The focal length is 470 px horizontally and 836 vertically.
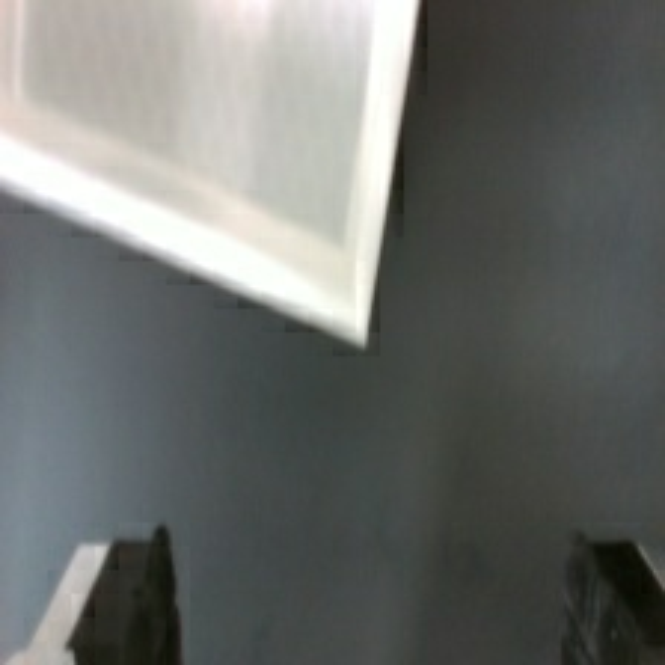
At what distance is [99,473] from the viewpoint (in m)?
0.15

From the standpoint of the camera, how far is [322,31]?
13.8cm

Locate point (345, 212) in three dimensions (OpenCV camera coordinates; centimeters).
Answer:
(0.3, -2.0, 14.5)

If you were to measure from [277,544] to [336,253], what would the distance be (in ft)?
0.20

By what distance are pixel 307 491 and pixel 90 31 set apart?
0.10 metres

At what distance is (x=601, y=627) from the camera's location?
0.07 metres

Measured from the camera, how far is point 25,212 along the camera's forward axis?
142mm

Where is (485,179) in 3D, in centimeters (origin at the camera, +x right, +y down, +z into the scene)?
(4.6, -2.6, 14.7)

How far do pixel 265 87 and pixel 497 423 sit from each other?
9.7cm

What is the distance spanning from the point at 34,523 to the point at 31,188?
63 millimetres

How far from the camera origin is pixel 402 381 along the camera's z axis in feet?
0.51

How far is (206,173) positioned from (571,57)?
0.368 feet

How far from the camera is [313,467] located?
0.16 metres

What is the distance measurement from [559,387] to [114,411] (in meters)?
0.15

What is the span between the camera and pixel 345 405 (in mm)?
155

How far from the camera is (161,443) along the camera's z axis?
0.507 ft

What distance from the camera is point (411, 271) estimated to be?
5.89 inches

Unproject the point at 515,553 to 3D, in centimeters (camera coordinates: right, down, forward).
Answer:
(6.2, 4.5, 16.5)
